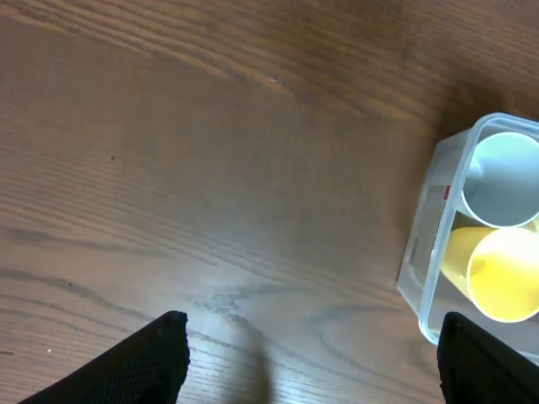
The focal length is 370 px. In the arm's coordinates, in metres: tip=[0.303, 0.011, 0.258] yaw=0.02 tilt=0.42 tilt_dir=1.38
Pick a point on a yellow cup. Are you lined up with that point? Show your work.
Yellow cup: pixel (499, 262)
Spot straight below the gripper: (281, 223)
Error right in the image: about 0.191 m
Error up in the image: about -0.027 m
Image right, in the arm's axes = (cos(yaw), sin(yaw)) = (cos(0.02), sin(0.02)) = (1.000, 0.020)
Image up, in the arm's axes = (-sin(yaw), cos(yaw)) = (-0.020, 1.000)
Move = error right * image right + error up * image up = 0.191 * (1.000, 0.020) + (-0.027) * (-0.020, 1.000) = (0.192, -0.023) m
New position = tip + move = (0.303, 0.011) + (0.192, -0.023) = (0.495, -0.012) m
Length of the move = sqrt(0.192^2 + (-0.023)^2) = 0.193 m
Lined up (within 0.02 m)? 0.193 >= 0.02, so no
